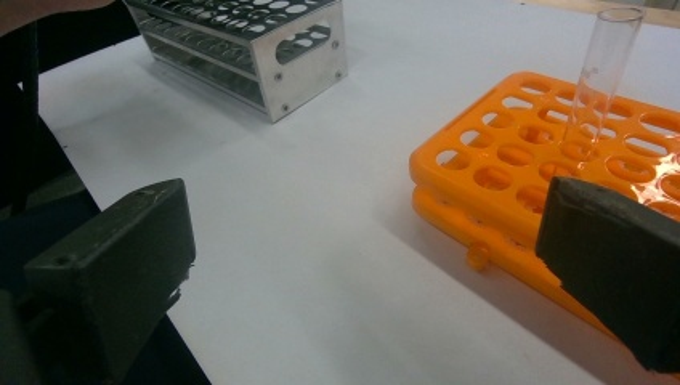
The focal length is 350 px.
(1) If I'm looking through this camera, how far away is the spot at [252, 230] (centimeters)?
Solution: 23.1
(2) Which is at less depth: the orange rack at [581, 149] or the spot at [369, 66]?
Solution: orange rack at [581, 149]
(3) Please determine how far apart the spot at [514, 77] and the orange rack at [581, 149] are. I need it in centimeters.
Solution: 7.8
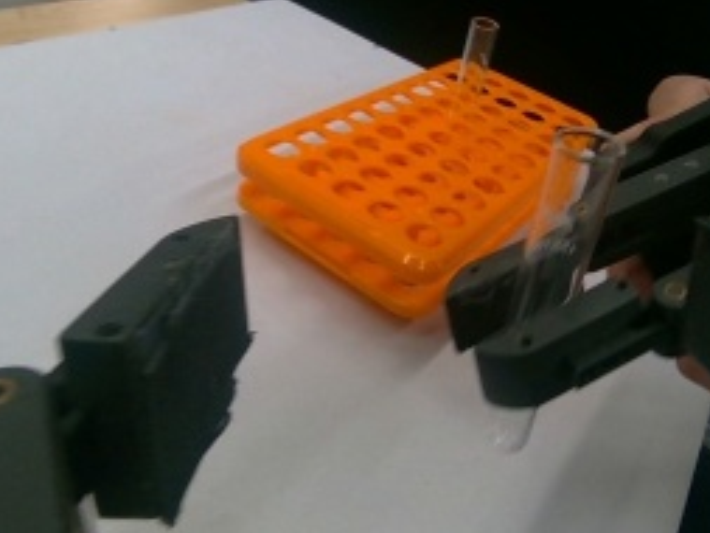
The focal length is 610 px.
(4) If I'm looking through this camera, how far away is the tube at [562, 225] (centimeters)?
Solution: 12.9
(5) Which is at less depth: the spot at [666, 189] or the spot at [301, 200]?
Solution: spot at [666, 189]
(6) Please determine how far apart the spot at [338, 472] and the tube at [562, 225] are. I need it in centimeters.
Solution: 15.0
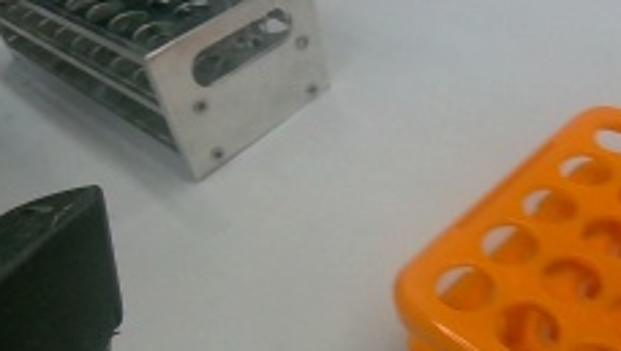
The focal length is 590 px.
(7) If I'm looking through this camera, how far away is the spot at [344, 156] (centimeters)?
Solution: 31.0
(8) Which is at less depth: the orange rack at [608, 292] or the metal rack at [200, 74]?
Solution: orange rack
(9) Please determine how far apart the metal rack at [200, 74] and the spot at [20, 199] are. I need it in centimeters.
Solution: 12.6
